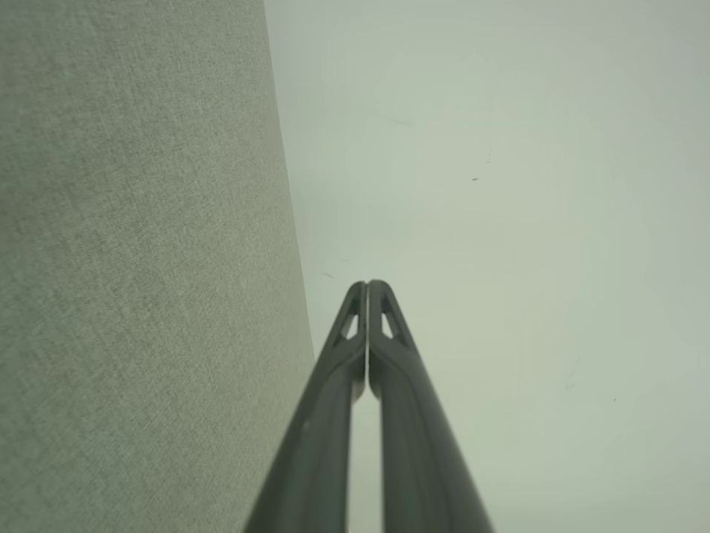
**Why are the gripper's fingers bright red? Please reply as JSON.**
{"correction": "The gripper's fingers are not bright red; they are dark grey."}

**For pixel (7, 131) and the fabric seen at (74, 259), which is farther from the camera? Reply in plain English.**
From the camera's viewpoint, the farther of pixel (7, 131) and the fabric seen at (74, 259) is the fabric seen at (74, 259).

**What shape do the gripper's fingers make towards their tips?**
They taper to a narrow, rounded point.

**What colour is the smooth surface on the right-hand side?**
Pale greenish white

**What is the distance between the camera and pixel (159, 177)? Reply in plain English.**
From where the picture was taken, pixel (159, 177) is about 20.5 cm away.

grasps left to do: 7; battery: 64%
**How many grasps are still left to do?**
7 grasps

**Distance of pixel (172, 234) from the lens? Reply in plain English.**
From where the picture was taken, pixel (172, 234) is about 21.6 cm away.

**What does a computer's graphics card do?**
It produces the images that are shown on the screen.

